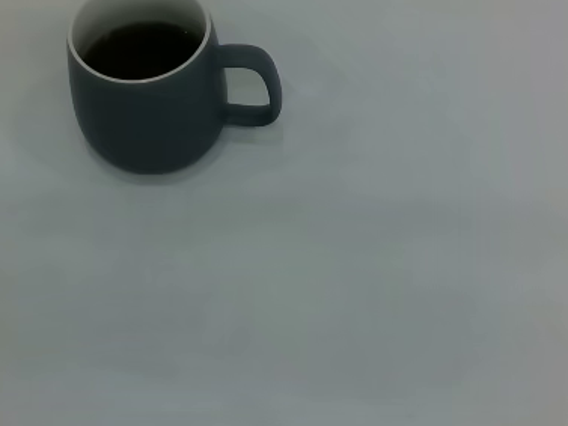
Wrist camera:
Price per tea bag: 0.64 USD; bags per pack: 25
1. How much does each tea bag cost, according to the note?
0.64 USD
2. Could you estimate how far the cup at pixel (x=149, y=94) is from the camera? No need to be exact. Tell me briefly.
521 mm, roughly.
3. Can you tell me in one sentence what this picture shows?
A dark mug with a pale interior and dark liquid inside stands near the upper left of a plain, light grey surface.
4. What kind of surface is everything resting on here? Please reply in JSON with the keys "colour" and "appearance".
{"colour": "light grey", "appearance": "plain and smooth"}
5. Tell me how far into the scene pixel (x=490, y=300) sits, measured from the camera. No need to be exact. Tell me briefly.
Approximately 543 mm.
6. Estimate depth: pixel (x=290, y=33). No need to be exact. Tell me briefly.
Roughly 649 mm from the viewpoint.
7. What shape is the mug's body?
It is rounded, with a wide circular opening and sides that curve in toward the base.
